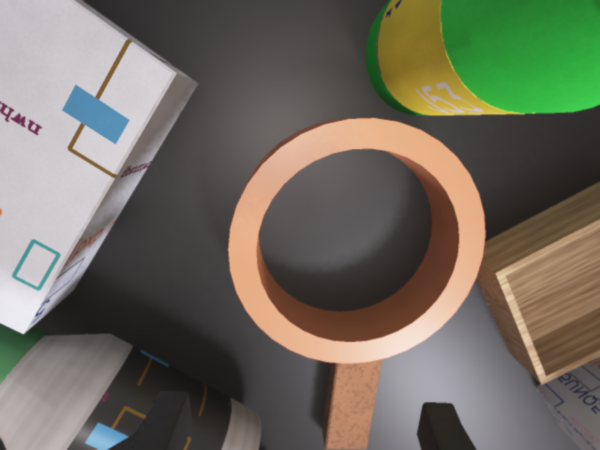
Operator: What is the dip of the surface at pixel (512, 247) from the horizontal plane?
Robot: About 90°.
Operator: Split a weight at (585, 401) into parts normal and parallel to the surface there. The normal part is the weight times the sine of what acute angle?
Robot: About 0°.
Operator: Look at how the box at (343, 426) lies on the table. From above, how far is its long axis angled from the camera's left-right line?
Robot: About 85°.
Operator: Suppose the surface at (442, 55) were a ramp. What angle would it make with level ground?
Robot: About 89°.
